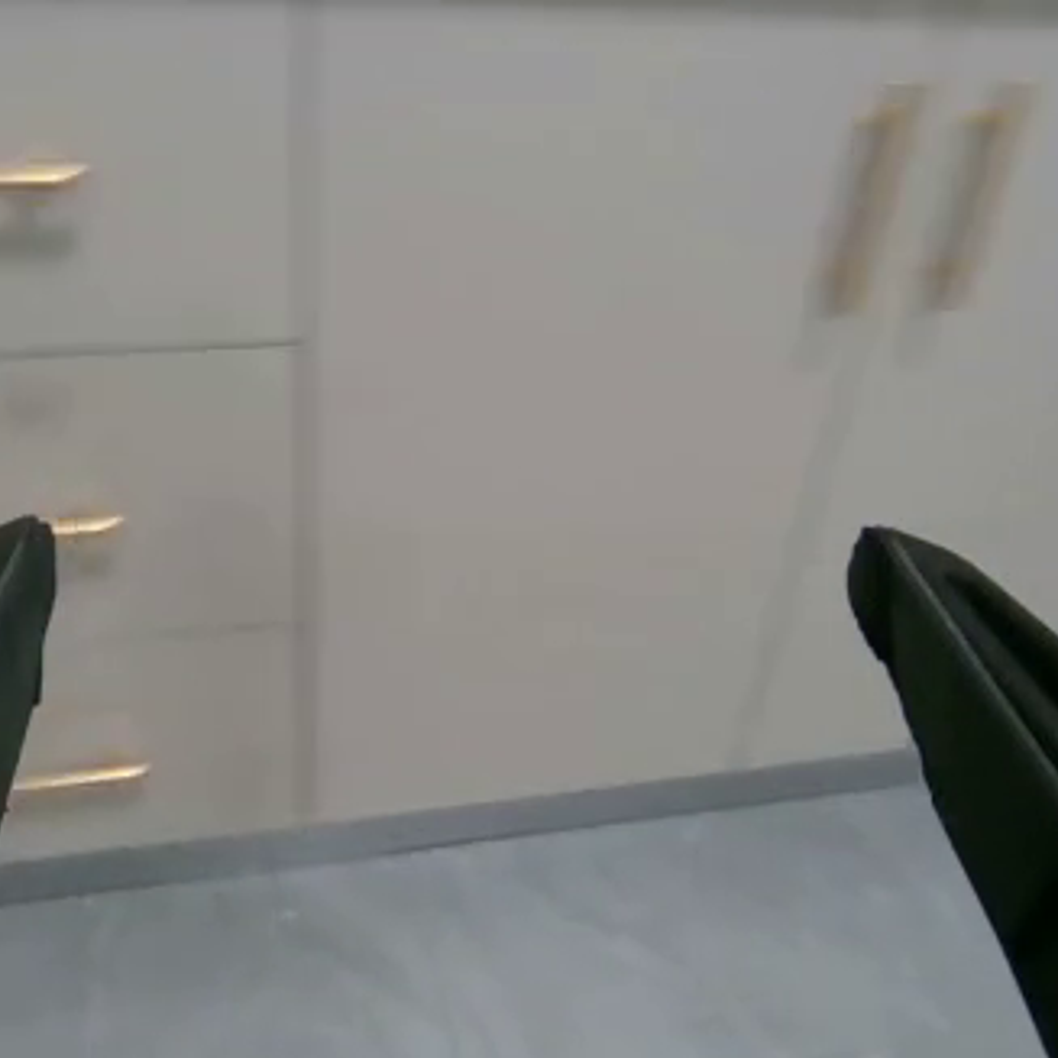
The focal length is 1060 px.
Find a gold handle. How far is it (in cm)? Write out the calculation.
Position in the image: (994, 127)
Edges: (939, 309), (1006, 86)
Size in the image = √((1006 - 939)² + (309 - 86)²) = 233 px
Physical size ≈ 14.7 cm
Depth = focal length · physical size / size in the image = 1060 · 14.7 / 233 = 66.9 cm
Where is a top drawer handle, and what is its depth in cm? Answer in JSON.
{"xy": [40, 176], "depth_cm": 58.2}
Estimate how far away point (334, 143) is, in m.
0.607
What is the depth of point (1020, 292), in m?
0.760
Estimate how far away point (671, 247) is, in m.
0.686
